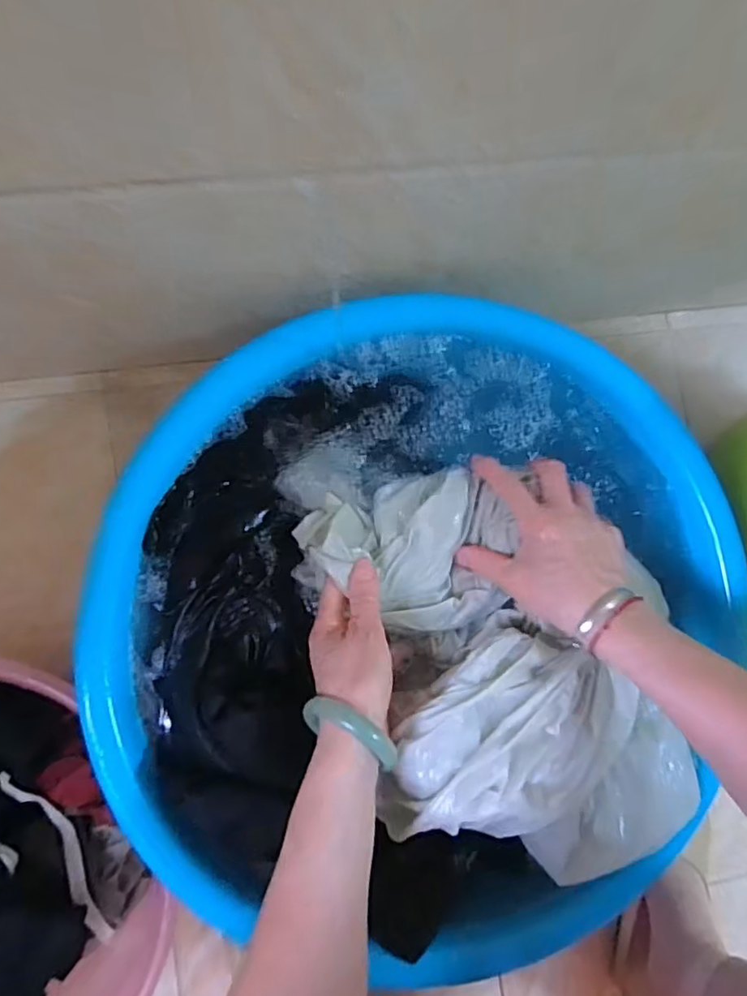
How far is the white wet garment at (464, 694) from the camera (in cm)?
42.8
